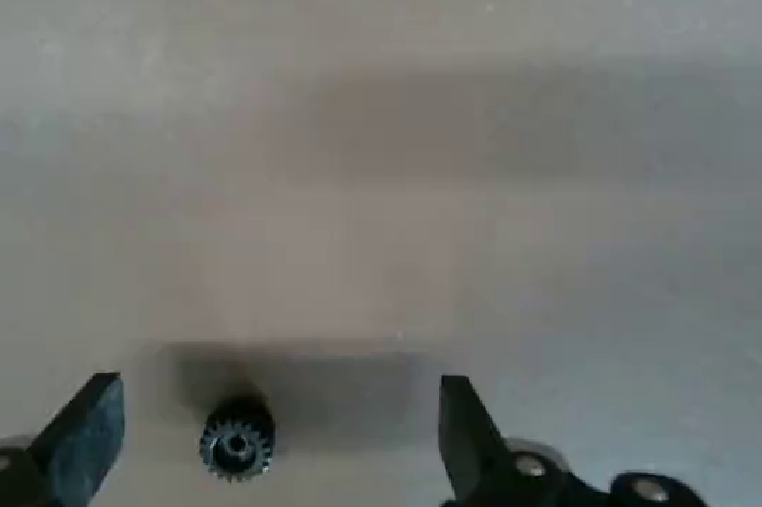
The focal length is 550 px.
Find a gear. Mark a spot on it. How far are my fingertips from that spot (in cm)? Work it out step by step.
Where the fingertips would meet: pixel (284, 383), depth ≈ 15.6 cm
Gear: pixel (237, 437), depth ≈ 16.3 cm
Forward = object depth - fingertip depth = 16.3 - 15.6 = 0.7 cm
Right of the fingertips ≈ -1.5 cm
Down from the fingertips ≈ 1.8 cm
Straight-line distance = sqrt(forward^2 + right^2 + down^2) = sqrt(0.7^2 + (-1.5)^2 + 1.8^2) = 2.4 cm
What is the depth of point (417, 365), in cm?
16.2
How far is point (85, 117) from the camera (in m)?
0.154
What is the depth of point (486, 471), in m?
0.102
